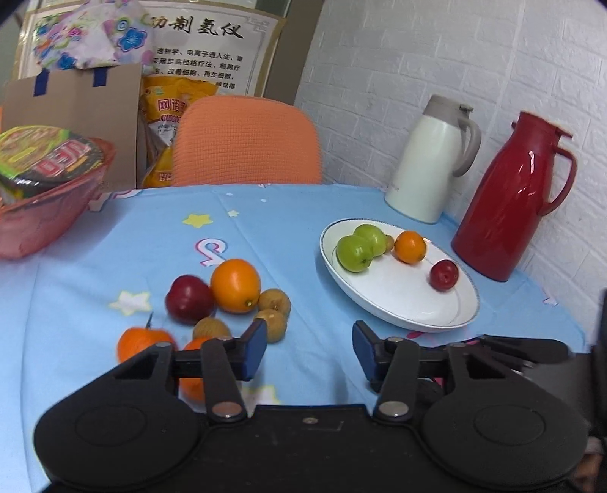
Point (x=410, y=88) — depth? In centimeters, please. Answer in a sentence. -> From the lens, point (x=410, y=88) is about 59.6 cm away.
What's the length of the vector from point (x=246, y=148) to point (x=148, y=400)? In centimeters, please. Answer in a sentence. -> Going straight from point (x=246, y=148) to point (x=148, y=400) covers 57.4 cm.
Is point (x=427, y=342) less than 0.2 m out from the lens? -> No
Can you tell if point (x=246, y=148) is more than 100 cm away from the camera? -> No
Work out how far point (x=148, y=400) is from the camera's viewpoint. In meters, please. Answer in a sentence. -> Point (x=148, y=400) lies at roughly 0.056 m from the camera.
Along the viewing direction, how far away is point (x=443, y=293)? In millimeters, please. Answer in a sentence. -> Seen from the camera, point (x=443, y=293) lies at a depth of 324 mm.
